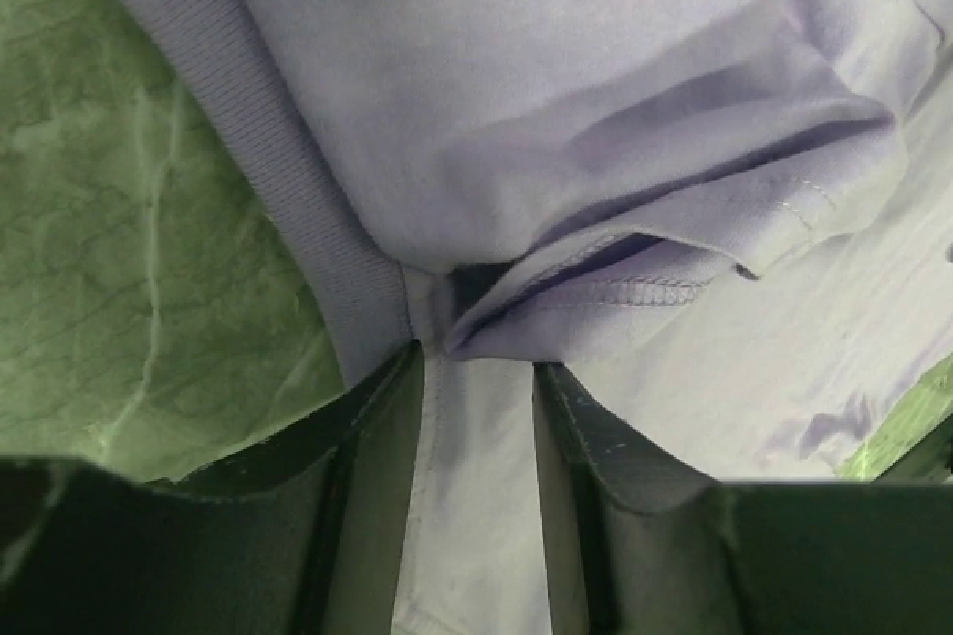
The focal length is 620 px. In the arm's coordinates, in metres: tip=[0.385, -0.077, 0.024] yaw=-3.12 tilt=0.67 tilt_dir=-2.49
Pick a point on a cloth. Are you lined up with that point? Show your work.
Cloth: at (604, 120)
Going straight down, the gripper lands at: (472, 357)
Gap right in the image ≈ 0.038 m
Gap up in the image ≈ 0.053 m
Image right, in the arm's axes = (cos(yaw), sin(yaw)) = (cos(-3.12), sin(-3.12)) = (-1.000, -0.022)
Image up, in the arm's axes = (-sin(yaw), cos(yaw)) = (0.022, -1.000)
Move = gap right × image right + gap up × image up = 0.038 × (-1.000, -0.022) + 0.053 × (0.022, -1.000) = (-0.037, -0.054) m
Goal = tip + move = (0.385, -0.077) + (-0.037, -0.054) = (0.348, -0.131) m
Length of the move = √((-0.037)² + (-0.054)²) = 0.065 m
Lined up (within 0.02 m)? 0.065 ≥ 0.02, so no
